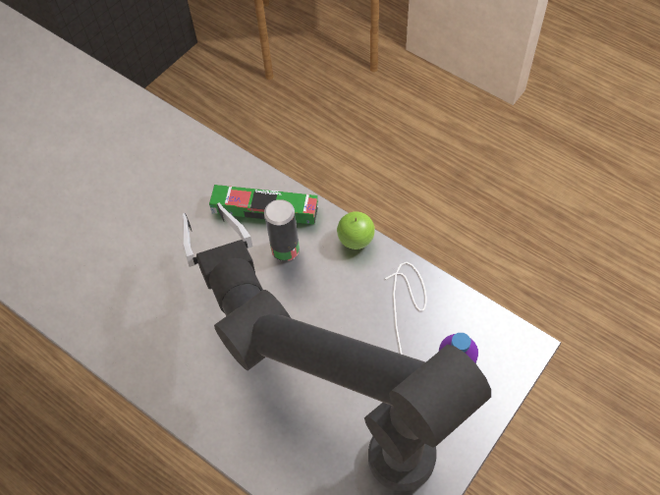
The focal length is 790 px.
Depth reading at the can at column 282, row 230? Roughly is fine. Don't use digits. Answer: five feet
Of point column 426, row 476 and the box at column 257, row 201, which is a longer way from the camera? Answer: the box at column 257, row 201
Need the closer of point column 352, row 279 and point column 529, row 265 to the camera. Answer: point column 352, row 279
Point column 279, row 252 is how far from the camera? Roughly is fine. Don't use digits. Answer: five feet
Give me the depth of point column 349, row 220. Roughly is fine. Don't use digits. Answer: five feet
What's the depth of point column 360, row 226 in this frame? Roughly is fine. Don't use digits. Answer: five feet
